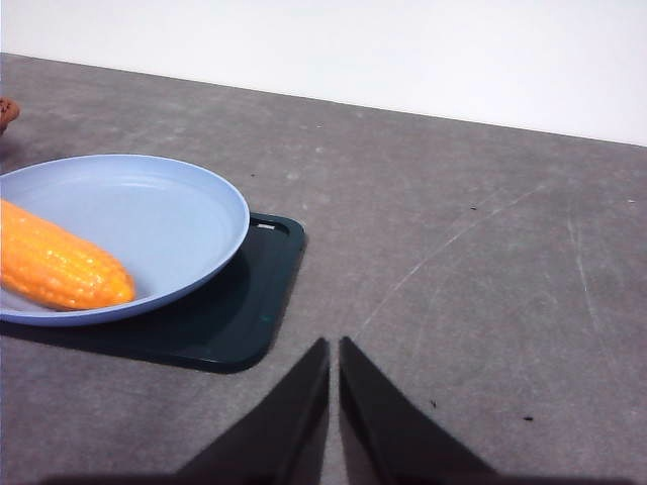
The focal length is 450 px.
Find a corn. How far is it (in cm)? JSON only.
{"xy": [53, 267], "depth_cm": 25.8}
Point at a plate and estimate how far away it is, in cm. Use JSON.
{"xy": [167, 216], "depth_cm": 36.8}
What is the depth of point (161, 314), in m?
0.287
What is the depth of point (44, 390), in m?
0.237
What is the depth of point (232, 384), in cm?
25.3
